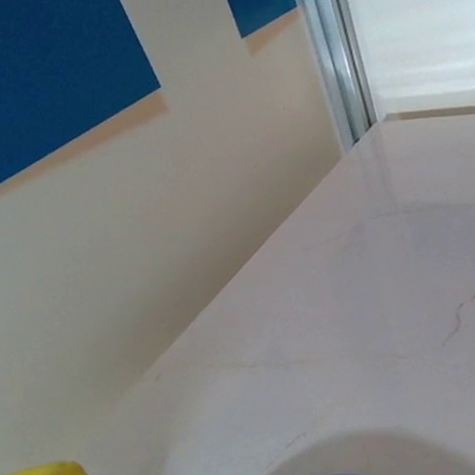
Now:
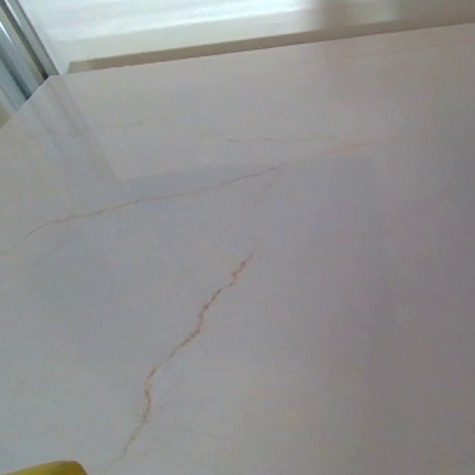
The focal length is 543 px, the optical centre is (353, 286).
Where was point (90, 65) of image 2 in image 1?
[399, 116]
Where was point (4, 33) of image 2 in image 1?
[351, 92]
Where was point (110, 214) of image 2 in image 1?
[424, 213]
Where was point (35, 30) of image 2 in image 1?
[369, 90]
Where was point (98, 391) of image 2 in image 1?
[421, 313]
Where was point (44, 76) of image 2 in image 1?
[370, 124]
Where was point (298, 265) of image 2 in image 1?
out of view
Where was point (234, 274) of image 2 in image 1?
out of view
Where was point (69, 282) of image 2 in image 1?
[398, 251]
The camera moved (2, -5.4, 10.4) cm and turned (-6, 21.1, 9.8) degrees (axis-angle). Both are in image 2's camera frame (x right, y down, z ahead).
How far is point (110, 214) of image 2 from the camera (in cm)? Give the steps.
Match in image 1: (424, 213)
Lens distortion: small
Corrected for the turn = (424, 213) rotated by (6, -21.1, -9.8) degrees = (202, 157)
Parallax in x = 202 - 110 = 92 px
Pixels from centre = 202 - 353 = -151 px
Depth = (focal length * move right - pixels from centre * move ahead) / parallax = (543 * 2 - (-151) * 10.4) / 92 = (1086 - (-1570.4)) / 92 = 2656.4 / 92 = 28.9 cm
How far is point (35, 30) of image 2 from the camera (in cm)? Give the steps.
Match in image 1: (369, 90)
Lens distortion: too large to triangulate
Depth ~ 43.1 cm
